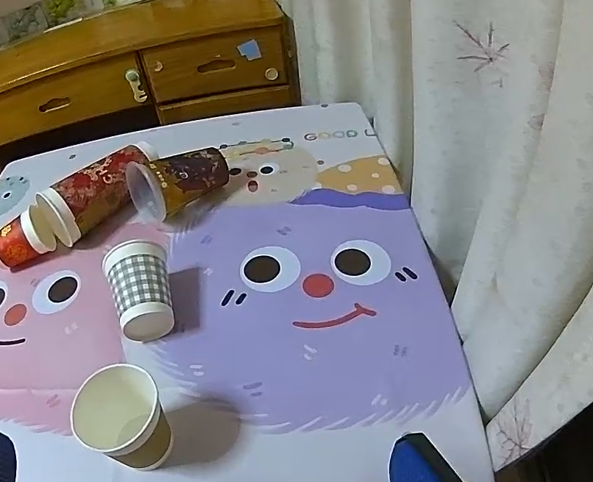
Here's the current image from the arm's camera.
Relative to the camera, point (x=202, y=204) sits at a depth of sixty-eight centimetres.
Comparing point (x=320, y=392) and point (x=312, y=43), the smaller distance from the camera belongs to point (x=320, y=392).
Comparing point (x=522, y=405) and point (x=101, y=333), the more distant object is point (x=101, y=333).
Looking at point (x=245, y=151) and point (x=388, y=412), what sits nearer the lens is point (x=388, y=412).
